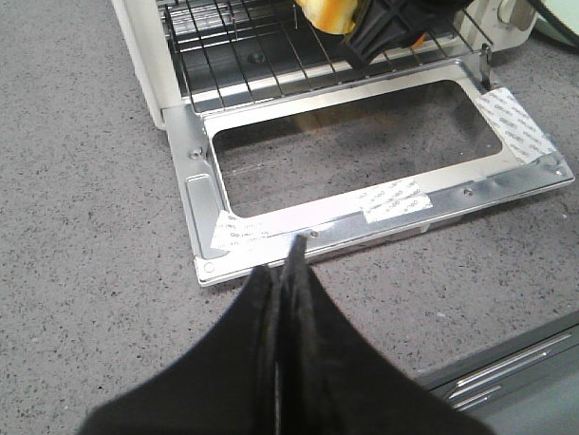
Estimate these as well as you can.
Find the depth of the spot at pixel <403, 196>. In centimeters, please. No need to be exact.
roughly 34 centimeters
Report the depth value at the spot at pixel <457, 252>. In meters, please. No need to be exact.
roughly 0.35 meters
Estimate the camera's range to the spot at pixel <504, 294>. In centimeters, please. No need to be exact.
roughly 33 centimeters
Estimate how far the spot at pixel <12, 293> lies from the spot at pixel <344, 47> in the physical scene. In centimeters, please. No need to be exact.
roughly 29 centimeters
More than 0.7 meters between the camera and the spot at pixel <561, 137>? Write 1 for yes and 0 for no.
0
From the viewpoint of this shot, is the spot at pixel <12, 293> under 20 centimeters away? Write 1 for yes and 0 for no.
0
